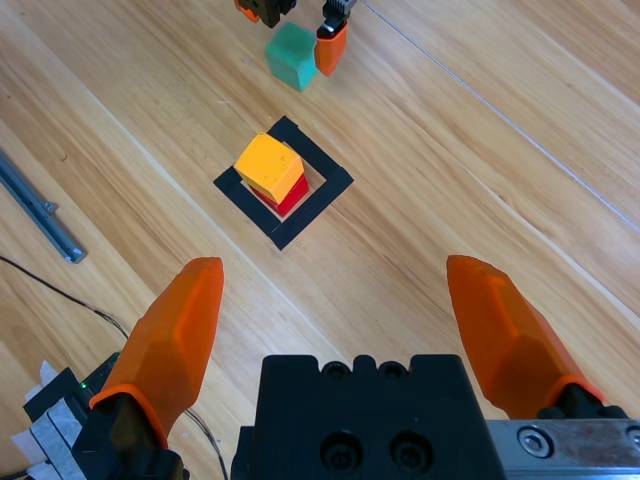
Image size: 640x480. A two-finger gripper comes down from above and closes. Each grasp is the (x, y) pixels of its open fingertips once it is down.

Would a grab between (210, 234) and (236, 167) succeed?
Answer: No

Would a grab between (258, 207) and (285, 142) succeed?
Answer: Yes

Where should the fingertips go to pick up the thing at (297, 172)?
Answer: [[243, 201], [304, 149]]

